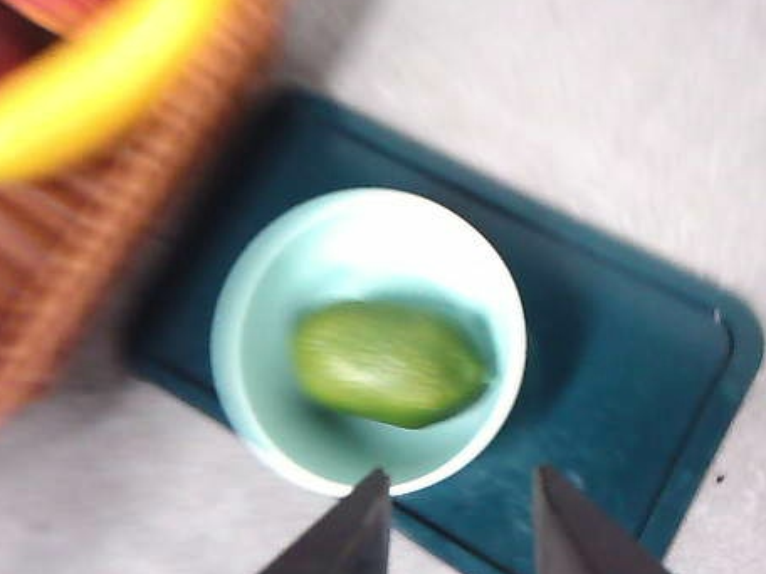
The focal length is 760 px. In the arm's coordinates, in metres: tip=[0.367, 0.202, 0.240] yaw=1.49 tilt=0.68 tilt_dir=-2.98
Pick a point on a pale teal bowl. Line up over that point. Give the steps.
Pale teal bowl: pixel (244, 331)
Spot straight below the gripper: (549, 517)
Error right in the picture ≈ -0.117 m
Error up in the picture ≈ 0.071 m
Picture right, in the arm's axes = (cos(yaw), sin(yaw)) = (cos(1.49), sin(1.49)) = (0.081, 0.997)
Picture up, in the arm's axes = (-sin(yaw), cos(yaw)) = (-0.997, 0.081)
Move = error right · picture right + error up · picture up = -0.117 · (0.081, 0.997) + 0.071 · (-0.997, 0.081) = (-0.080, -0.111) m
New position = tip + move = (0.367, 0.202) + (-0.080, -0.111) = (0.287, 0.091) m
Distance to move = √((-0.080)² + (-0.111)²) = 0.137 m
Already lined up (within 0.02 m)? 0.137 ≥ 0.02, so no
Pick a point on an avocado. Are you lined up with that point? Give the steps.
Avocado: pixel (393, 361)
Spot straight below the gripper: (549, 517)
Error right in the picture ≈ -0.055 m
Error up in the picture ≈ 0.057 m
Picture right, in the arm's axes = (cos(yaw), sin(yaw)) = (cos(1.49), sin(1.49)) = (0.081, 0.997)
Picture up, in the arm's axes = (-sin(yaw), cos(yaw)) = (-0.997, 0.081)
Move = error right · picture right + error up · picture up = -0.055 · (0.081, 0.997) + 0.057 · (-0.997, 0.081) = (-0.061, -0.050) m
New position = tip + move = (0.367, 0.202) + (-0.061, -0.050) = (0.306, 0.152) m
Distance to move = √((-0.061)² + (-0.050)²) = 0.079 m
Lined up (within 0.02 m)? 0.079 ≥ 0.02, so no
